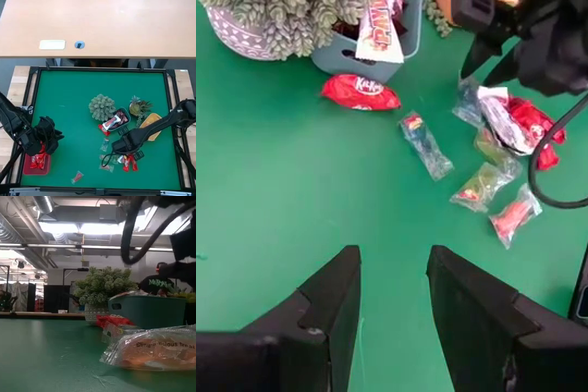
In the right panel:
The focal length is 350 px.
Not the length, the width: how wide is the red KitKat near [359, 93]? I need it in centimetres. Approx. 3.0 centimetres.
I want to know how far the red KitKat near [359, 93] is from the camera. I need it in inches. Approx. 13.2 inches.
